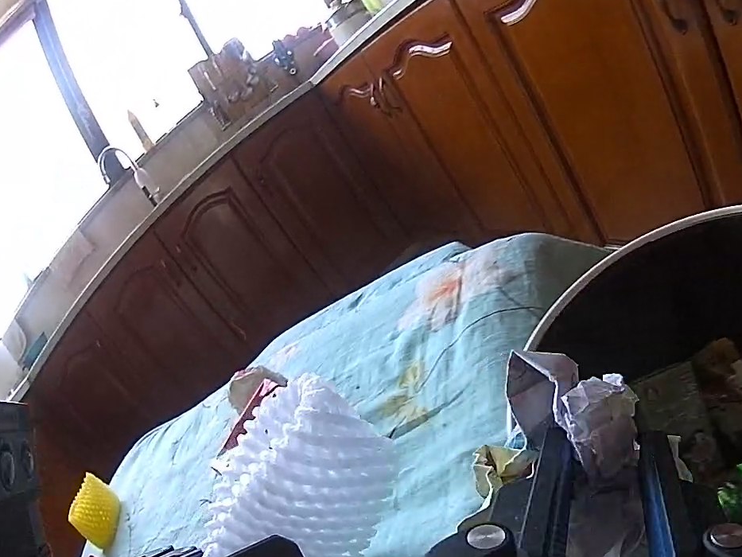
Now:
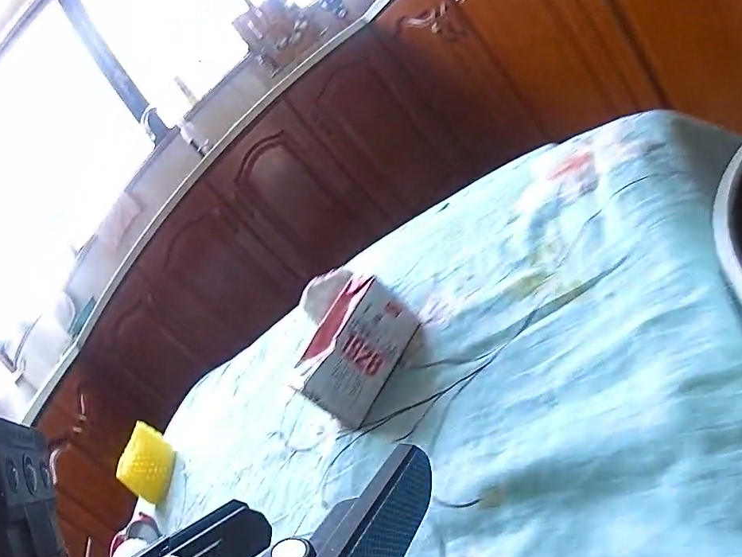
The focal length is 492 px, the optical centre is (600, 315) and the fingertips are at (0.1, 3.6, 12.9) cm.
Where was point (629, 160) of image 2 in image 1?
[487, 291]
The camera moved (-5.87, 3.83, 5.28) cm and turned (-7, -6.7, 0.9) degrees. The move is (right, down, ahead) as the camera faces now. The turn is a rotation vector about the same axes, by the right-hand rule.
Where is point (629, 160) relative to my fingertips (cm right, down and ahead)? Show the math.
Match in image 1: (487, 291)
Lens distortion: small
With the camera's turn undone = (487, 291) rotated by (7, 6.7, -0.9) degrees = (544, 232)
Shift in x = 544 - 629 = -85 px
Pixels from centre = 544 - 600 = -56 px
Depth = (focal length * move right - pixels from centre * move ahead) / shift = (492 * (-5.87) - (-56) * 5.28) / (-85) = (-2888.04 - (-295.68)) / (-85) = -2592.36 / (-85) = 30.5 cm
Right of the camera ≈ 1.9 cm
Down from the camera ≈ -10.0 cm
From the fingertips = (right, down, depth) - fingertips = (1.9, -10.0, 30.5) - (0.1, 3.6, 12.9) = (1.8, -13.6, 17.6) cm
Between the fingers? no
